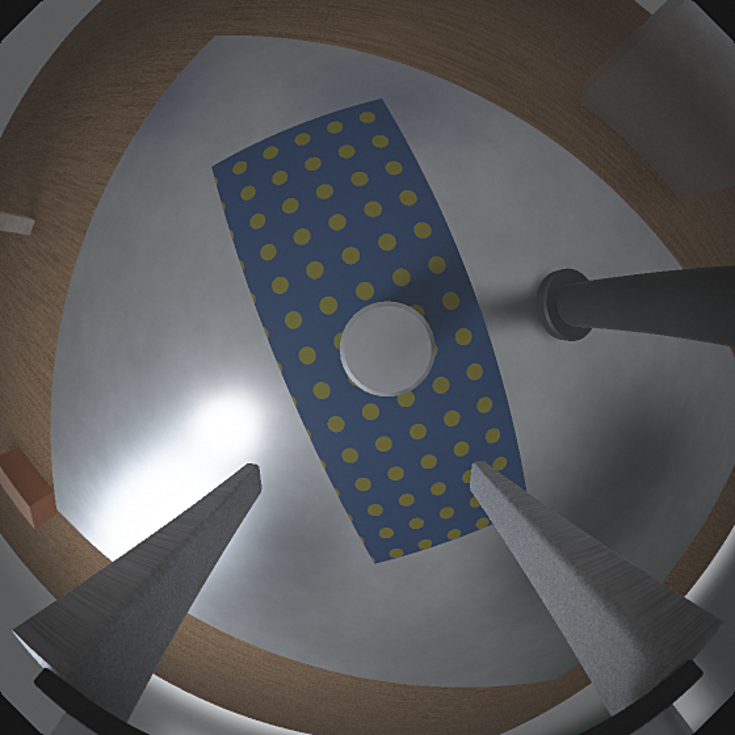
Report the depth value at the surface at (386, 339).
228 mm.
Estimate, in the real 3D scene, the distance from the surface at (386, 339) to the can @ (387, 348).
7 mm.
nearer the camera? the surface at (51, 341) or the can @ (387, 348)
The can @ (387, 348).
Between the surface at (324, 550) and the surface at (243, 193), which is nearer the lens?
The surface at (243, 193).
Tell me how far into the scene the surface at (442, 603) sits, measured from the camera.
402 mm.
